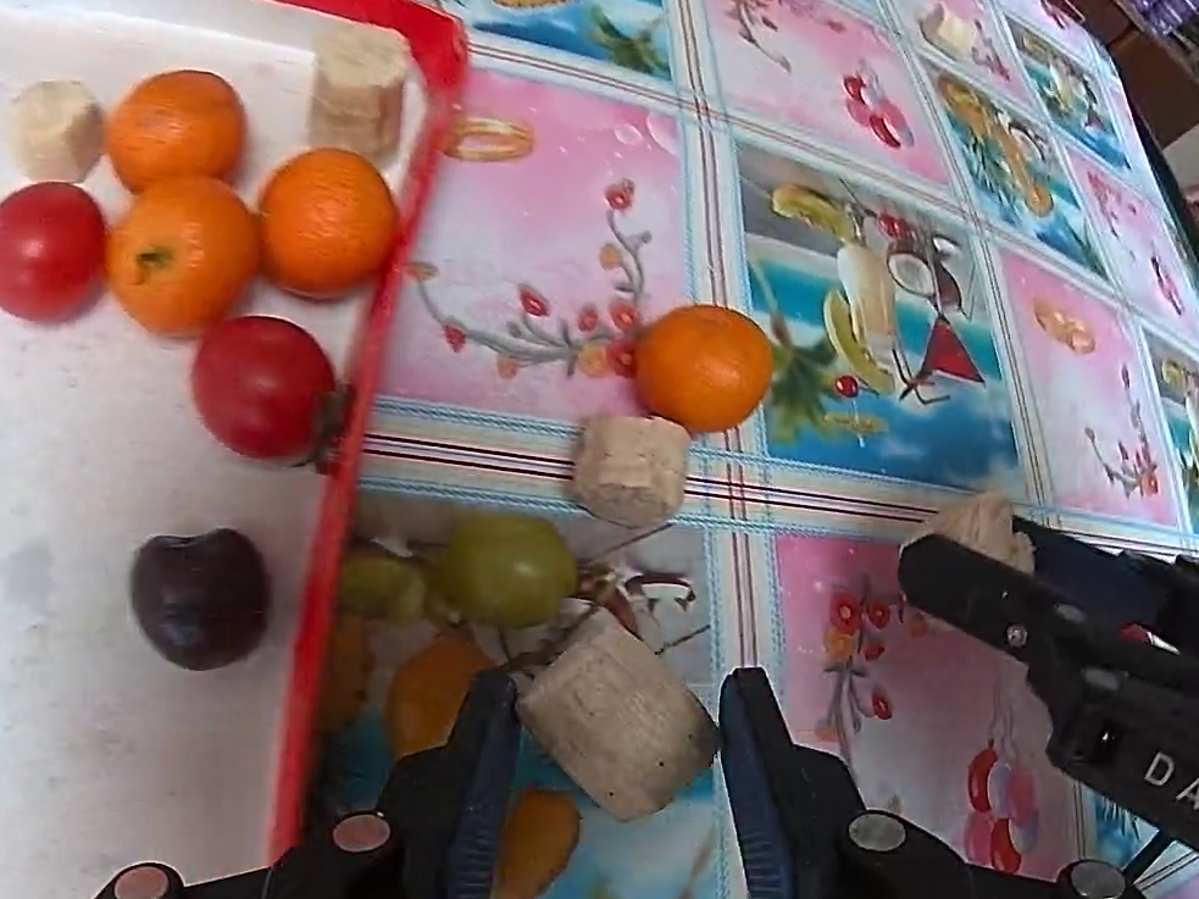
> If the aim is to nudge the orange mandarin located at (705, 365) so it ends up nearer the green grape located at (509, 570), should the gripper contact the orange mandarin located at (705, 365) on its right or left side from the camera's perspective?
Right.
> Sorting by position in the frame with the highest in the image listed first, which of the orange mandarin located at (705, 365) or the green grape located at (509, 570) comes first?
The orange mandarin.
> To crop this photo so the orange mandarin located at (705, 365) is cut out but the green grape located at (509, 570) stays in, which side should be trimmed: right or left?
Right.
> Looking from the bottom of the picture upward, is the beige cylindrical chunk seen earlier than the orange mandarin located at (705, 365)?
Yes.
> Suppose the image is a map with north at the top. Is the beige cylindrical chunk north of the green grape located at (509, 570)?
No.
